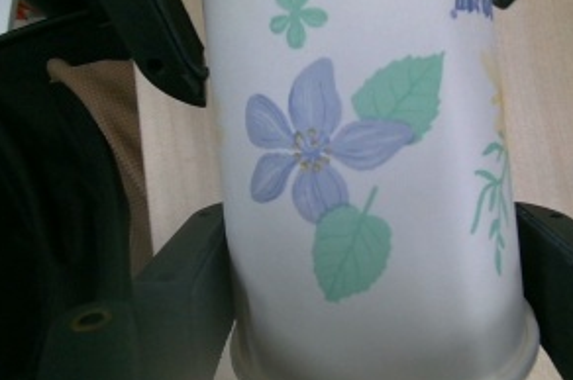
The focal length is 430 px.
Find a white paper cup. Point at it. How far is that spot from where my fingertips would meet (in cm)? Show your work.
Where the fingertips would meet: at (372, 227), depth ≈ 11.2 cm
White paper cup: at (387, 339), depth ≈ 5.7 cm
Forward = object depth - fingertip depth = 5.7 - 11.2 = -5.5 cm
Right of the fingertips ≈ -0.2 cm
Down from the fingertips ≈ 1.2 cm
Total distance = √(forward² + right² + down²) = √((-5.5)² + (-0.2)² + 1.2²) = 5.6 cm
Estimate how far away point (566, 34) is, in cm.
15.3
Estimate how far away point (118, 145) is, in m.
0.245
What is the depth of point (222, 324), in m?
0.074
